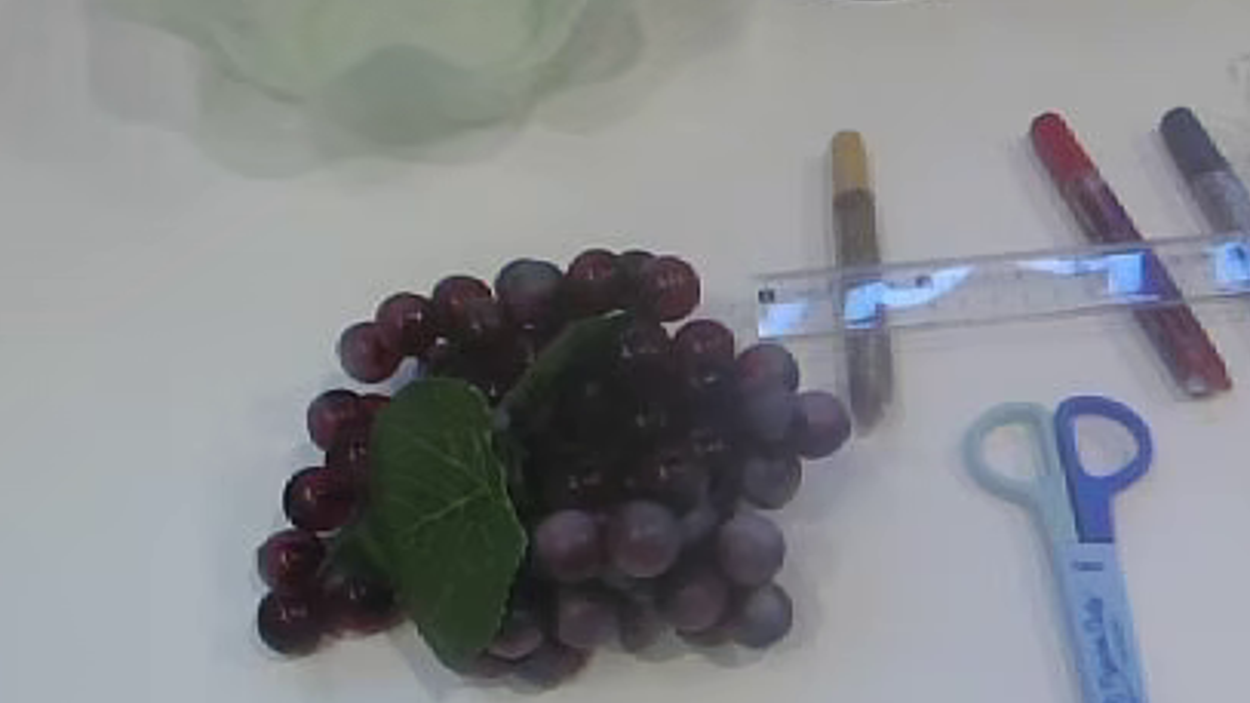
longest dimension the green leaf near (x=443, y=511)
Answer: At its longest, the green leaf near (x=443, y=511) measures roughly 7.1cm.
